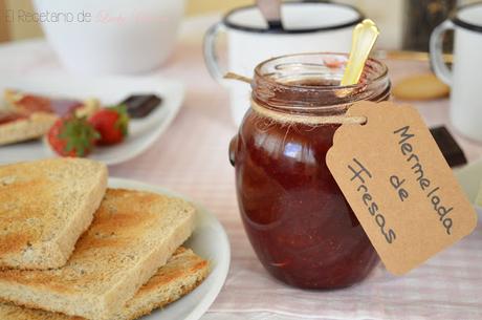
What's the actual width across the fresh strawberry at (72, 136) (cm)? Digits only. 3.4
What's the actual width across the brown kraft paper tag (cm)? Digits only. 4.8
Give the true size of the brown kraft paper tag along its longest axis. I need it in cm. Digits only. 7.9
What's the physical length of the glass jar at (301, 171) (cm)? Digits only. 11.0
closer one? the fresh strawberry at (72, 136) / the brown kraft paper tag brown kraft paper tag
